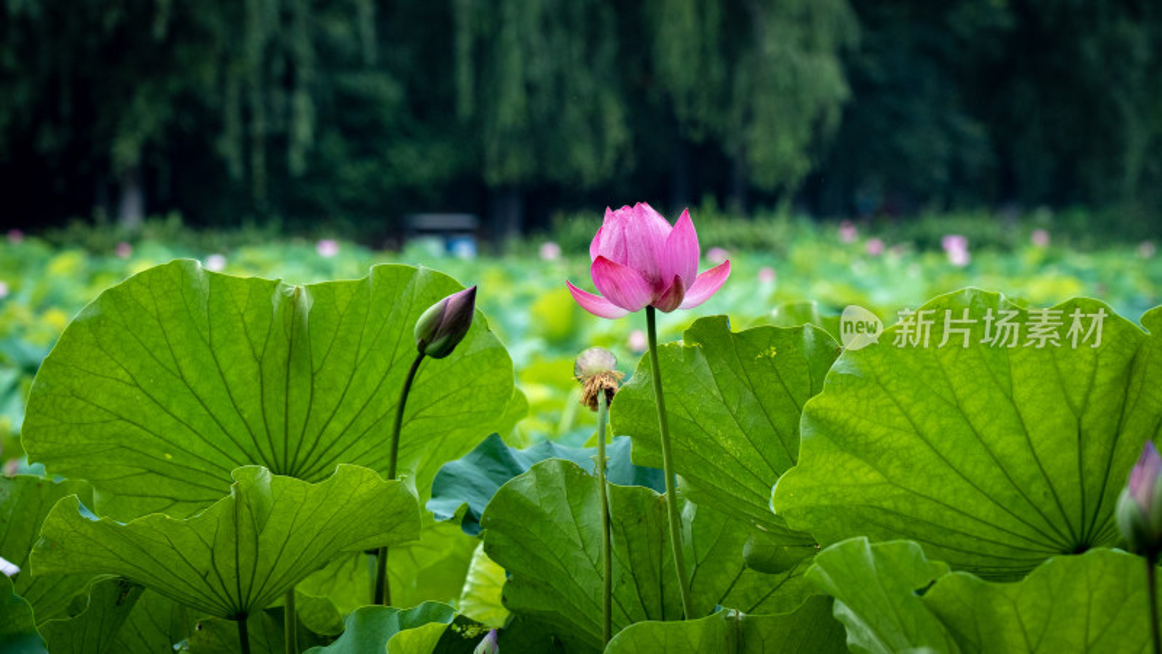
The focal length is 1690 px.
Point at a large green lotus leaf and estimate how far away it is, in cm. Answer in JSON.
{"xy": [254, 387], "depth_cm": 193.0}
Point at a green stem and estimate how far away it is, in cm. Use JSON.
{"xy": [668, 464], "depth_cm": 157.3}
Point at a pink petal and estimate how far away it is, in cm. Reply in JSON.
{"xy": [645, 241], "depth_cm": 170.4}
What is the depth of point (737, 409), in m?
1.761
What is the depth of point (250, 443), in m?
1.928
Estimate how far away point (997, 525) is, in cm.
163.3
